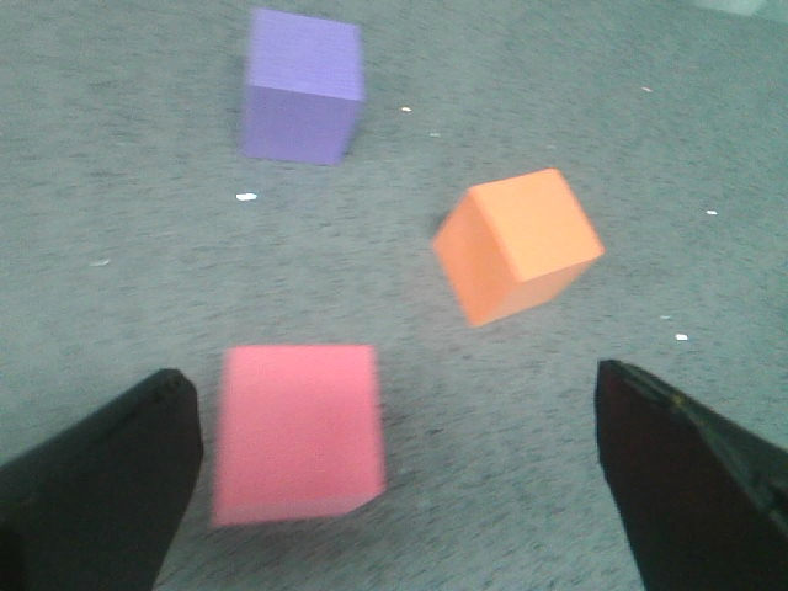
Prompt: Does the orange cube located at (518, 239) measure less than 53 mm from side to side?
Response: no

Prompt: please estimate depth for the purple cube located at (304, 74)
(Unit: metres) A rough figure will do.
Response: 0.33 m

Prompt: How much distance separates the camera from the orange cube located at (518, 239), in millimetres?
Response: 313 mm

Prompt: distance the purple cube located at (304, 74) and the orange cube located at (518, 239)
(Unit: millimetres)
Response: 145 mm

